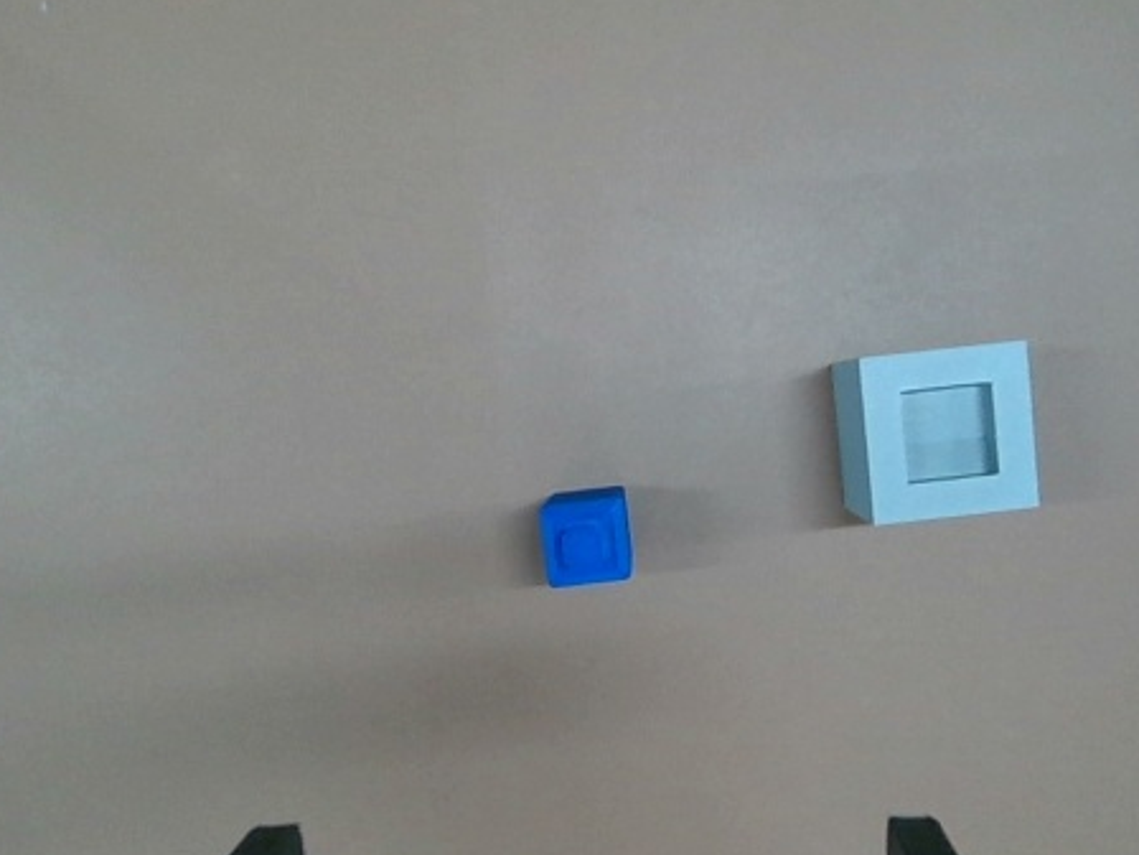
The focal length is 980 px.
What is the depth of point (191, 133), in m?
0.580
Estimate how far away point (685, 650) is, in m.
0.611
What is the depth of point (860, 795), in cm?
62.1
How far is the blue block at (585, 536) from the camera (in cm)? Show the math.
Physical span ~ 4.9 cm
Opposite edges: (581, 492), (591, 583)
Span in pixels = sqrt((591 - 581)**2 + (583 - 492)**2) = 92 px
Depth = focal length * physical span / span in pixels = 980 * 4.9 / 92 = 52.2 cm
